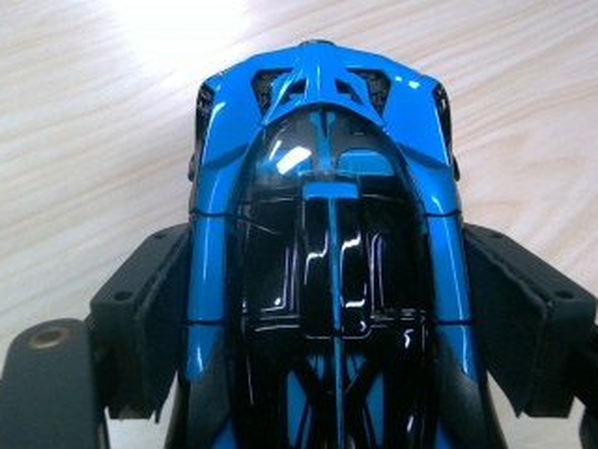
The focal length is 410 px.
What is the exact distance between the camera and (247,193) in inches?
3.37

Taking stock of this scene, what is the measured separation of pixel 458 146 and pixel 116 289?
0.491 feet

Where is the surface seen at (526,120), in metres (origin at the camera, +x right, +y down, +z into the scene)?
(0.101, -0.046, 0.183)

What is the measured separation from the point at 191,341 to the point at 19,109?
139 mm

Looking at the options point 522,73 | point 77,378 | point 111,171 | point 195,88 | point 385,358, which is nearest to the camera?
point 77,378

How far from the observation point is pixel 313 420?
0.238 ft

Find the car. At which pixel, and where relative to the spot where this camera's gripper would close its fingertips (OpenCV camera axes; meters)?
[327,232], offset (0.000, -0.006, -0.034)

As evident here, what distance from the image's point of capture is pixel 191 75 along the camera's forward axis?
0.175 m

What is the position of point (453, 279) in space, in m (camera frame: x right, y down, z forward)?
(0.030, 0.011, 0.081)

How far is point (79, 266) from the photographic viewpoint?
0.131 m

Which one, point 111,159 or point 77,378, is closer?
point 77,378

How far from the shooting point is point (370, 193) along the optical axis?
85 mm

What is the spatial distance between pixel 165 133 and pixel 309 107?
0.086 m

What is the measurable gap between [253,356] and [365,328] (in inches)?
0.85

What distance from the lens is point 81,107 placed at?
0.161m

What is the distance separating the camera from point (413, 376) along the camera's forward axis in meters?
0.075

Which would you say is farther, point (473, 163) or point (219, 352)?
point (473, 163)

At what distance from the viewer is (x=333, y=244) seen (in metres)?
0.079
